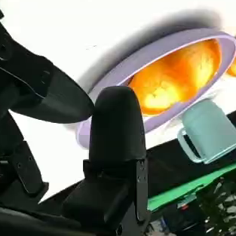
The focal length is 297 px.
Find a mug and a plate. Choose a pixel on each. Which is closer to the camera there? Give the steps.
Mug: at (206, 132), depth ~ 49.8 cm
Plate: at (112, 75), depth ~ 25.0 cm
Depths: 25.0 < 49.8
Answer: plate
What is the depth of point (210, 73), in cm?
27.6
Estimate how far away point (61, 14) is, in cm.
18.1
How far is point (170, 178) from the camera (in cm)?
97.0
